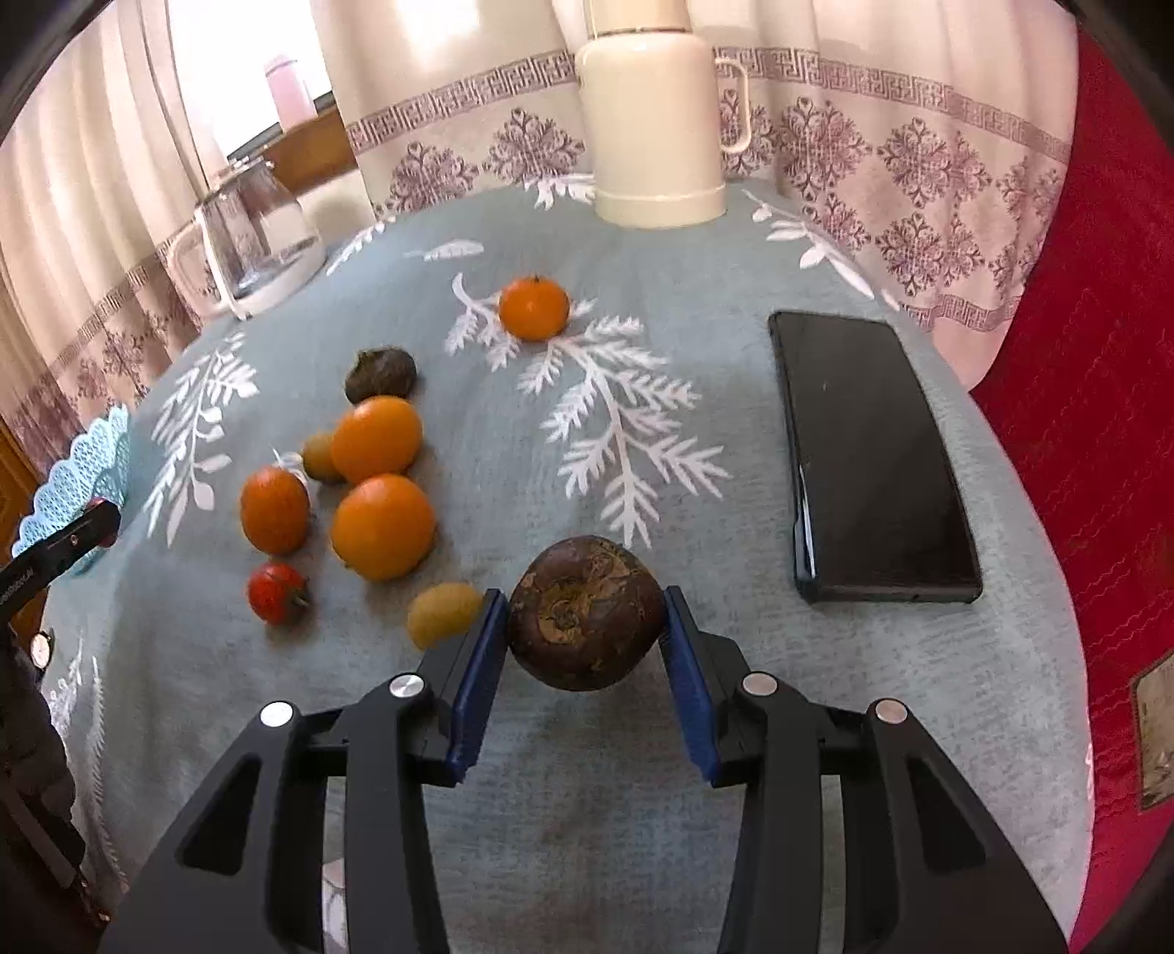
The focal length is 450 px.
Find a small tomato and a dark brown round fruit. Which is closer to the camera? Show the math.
Small tomato: pixel (276, 593), depth: about 14.7 cm
Dark brown round fruit: pixel (584, 613), depth: about 10.6 cm
Depths: 10.6 < 14.7
Closer to the camera: dark brown round fruit
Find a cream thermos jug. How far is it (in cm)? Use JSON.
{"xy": [654, 111], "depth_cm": 26.3}
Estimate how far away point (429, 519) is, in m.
0.161
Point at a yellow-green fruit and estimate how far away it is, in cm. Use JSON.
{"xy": [442, 613], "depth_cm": 13.1}
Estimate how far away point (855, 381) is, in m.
0.180
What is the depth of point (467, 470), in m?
0.192
